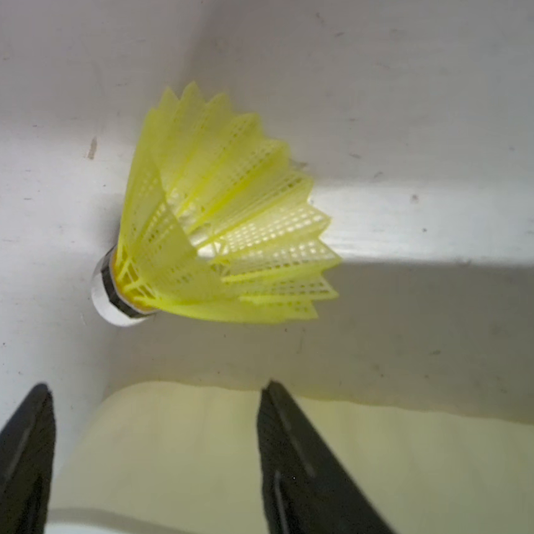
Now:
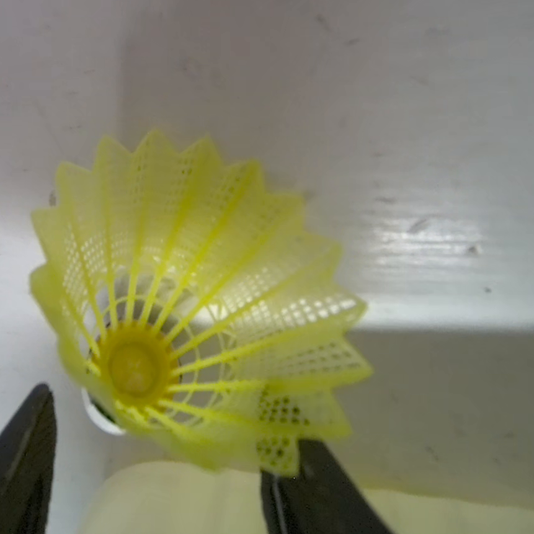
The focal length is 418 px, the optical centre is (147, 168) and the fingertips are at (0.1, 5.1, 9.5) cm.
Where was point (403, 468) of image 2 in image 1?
[355, 382]
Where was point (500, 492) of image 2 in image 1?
[428, 401]
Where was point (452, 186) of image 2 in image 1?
[402, 148]
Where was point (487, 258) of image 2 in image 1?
[425, 205]
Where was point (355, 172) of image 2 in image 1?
[334, 133]
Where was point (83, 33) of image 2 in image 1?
[140, 11]
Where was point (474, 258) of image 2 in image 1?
[415, 205]
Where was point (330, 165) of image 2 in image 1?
[317, 127]
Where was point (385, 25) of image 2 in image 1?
[362, 25]
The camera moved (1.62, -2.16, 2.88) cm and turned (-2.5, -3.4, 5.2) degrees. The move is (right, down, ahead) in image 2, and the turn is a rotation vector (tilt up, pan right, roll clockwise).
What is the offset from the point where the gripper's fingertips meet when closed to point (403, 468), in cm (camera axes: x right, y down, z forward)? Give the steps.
Match in image 1: (355, 382)
Lens distortion: small
Without the rotation = (355, 382) rotated by (2.5, 3.4, -5.2) degrees = (400, 345)
Shift in y = 345 - 468 = -123 px
Pixels from centre = 345 - 168 = 177 px
Depth = (focal length × move down - pixels from centre × move ahead) / shift = (418 × (-2.16) - 177 × 2.88) / (-123) = (-902.88 - 509.76) / (-123) = -1412.64 / (-123) = 11.5 cm
Right of the camera ≈ 7.1 cm
Down from the camera ≈ 7.7 cm
From the fingertips = (right, down, depth) - fingertips = (7.1, 7.7, 11.5) - (0.1, 5.1, 9.5) = (7.0, 2.6, 2.0) cm
Would the fingertips close on that exact spot? no
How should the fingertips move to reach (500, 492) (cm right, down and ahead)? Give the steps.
Match in image 1: (428, 401)
Lens distortion: small
Without the rotation = (428, 401) rotated by (2.5, 3.4, -5.2) degrees = (479, 359)
Shift in y = 359 - 492 = -133 px
Pixels from centre = 359 - 168 = 191 px
Depth = (focal length × move down - pixels from centre × move ahead) / shift = (418 × (-2.16) - 191 × 2.88) / (-133) = (-902.88 - 550.08) / (-133) = -1452.96 / (-133) = 10.9 cm
Right of the camera ≈ 9.3 cm
Down from the camera ≈ 7.9 cm
From the fingertips = (right, down, depth) - fingertips = (9.3, 7.9, 10.9) - (0.1, 5.1, 9.5) = (9.2, 2.8, 1.4) cm
Would the fingertips close on that exact spot? no
